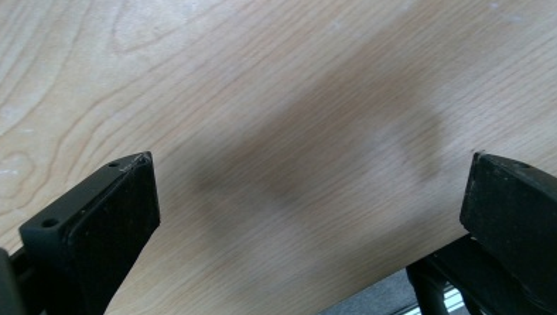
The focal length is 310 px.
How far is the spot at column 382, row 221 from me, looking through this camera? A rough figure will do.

118mm

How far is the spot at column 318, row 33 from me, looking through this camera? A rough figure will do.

92mm

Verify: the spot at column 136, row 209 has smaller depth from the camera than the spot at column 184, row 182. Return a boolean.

true

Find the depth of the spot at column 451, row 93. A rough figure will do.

97mm

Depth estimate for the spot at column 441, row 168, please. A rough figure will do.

107mm

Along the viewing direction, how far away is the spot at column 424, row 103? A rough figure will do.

98mm

